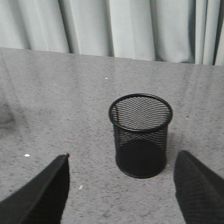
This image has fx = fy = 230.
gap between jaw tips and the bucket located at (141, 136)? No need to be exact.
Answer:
about 18 centimeters
